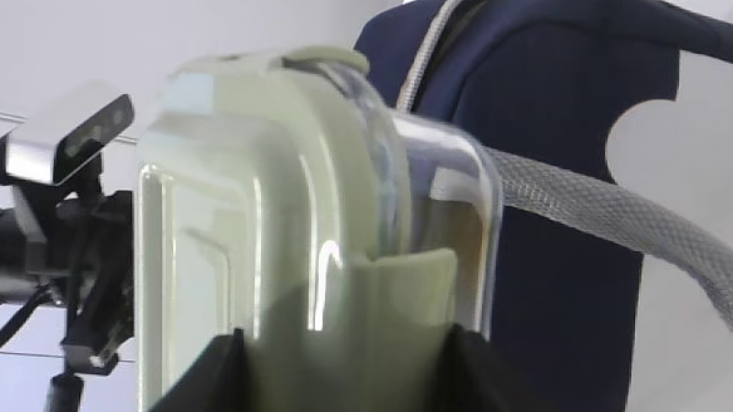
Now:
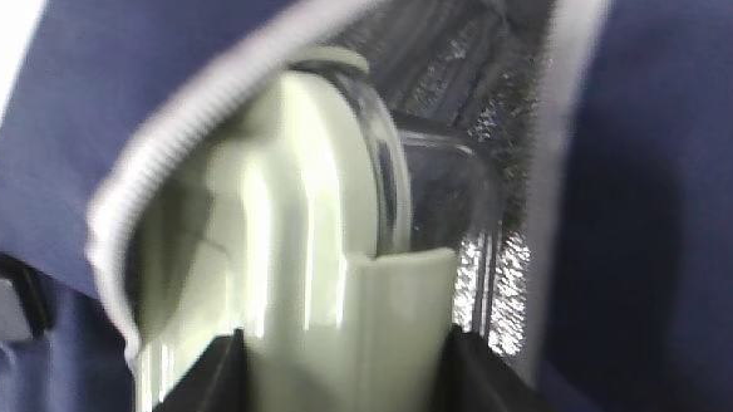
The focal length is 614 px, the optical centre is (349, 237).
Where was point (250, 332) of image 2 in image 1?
moved
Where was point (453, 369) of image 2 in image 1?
on the gripper
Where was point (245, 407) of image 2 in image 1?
on the gripper
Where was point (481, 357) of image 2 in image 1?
on the gripper
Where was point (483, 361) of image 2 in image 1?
on the gripper
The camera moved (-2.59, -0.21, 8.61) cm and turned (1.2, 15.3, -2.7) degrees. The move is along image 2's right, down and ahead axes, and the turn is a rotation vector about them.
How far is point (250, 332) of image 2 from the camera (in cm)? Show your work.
Same point in image 1: it moved, so can't triangulate
Estimated depth ~ 10.4 cm
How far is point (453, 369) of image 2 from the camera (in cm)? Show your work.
Same point in image 1: it moves with the camera, so can't triangulate
Estimated depth ~ 10.4 cm
